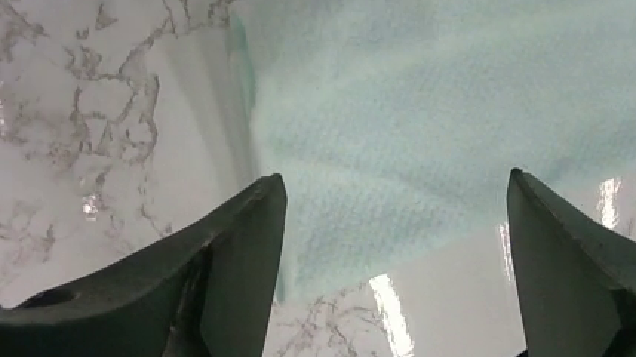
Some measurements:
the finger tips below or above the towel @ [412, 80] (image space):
below
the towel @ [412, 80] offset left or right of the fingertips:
right: 0.7 cm
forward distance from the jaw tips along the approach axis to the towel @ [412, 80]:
7.9 cm
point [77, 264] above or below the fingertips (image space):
below
